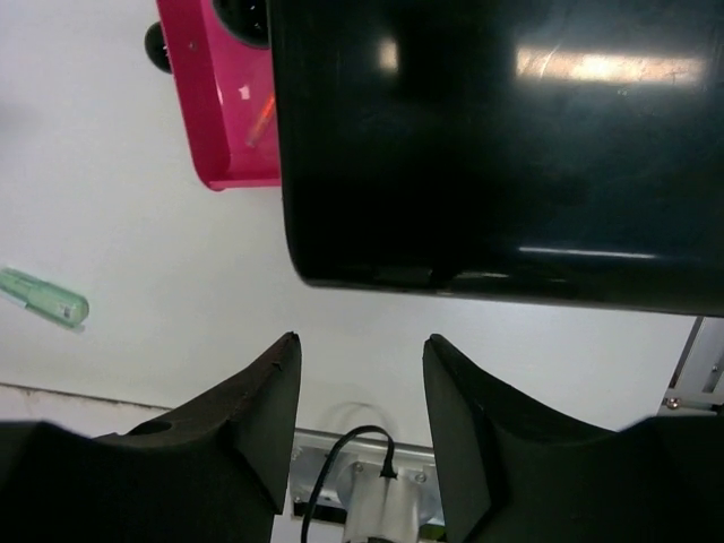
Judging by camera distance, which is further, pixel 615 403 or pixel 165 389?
pixel 165 389

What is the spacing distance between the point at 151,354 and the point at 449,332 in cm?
27.8

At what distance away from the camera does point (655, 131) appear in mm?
111

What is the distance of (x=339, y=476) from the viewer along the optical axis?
1.321 feet

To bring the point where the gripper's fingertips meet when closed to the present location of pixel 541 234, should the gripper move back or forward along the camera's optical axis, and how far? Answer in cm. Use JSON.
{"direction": "back", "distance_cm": 2.2}

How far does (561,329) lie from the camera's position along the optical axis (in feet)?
1.11

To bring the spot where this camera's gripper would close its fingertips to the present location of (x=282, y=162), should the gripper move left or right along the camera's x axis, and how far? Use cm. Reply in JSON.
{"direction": "left", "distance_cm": 2.3}

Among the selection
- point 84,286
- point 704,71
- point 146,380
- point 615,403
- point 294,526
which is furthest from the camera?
point 294,526

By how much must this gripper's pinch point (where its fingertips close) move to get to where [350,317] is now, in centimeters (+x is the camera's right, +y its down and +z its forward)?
(-1.4, 1.1, 21.4)

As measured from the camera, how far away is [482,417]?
0.260 feet

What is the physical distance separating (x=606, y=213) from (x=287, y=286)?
27.4cm

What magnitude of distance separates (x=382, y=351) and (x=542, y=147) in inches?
10.87

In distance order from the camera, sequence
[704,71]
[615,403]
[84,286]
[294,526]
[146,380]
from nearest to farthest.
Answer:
[704,71] → [615,403] → [84,286] → [146,380] → [294,526]

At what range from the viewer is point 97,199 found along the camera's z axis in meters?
0.35

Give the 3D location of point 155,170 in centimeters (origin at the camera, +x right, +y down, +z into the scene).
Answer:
(-16.2, -8.1, 33.4)

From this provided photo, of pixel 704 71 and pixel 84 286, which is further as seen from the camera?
pixel 84 286

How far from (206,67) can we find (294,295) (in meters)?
0.17

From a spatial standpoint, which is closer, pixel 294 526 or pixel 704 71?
pixel 704 71

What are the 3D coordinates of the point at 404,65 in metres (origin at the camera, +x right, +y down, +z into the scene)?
(0.009, -0.054, 0.113)

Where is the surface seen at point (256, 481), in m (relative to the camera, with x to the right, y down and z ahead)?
(-0.022, 0.040, 0.086)

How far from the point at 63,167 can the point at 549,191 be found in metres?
0.37

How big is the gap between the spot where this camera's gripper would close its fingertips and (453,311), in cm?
20.8

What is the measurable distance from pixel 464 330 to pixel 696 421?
1.062 feet

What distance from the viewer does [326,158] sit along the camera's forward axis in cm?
12.6

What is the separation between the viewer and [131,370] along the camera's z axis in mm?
429

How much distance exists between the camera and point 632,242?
4.89 inches

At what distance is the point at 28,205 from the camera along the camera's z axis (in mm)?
366
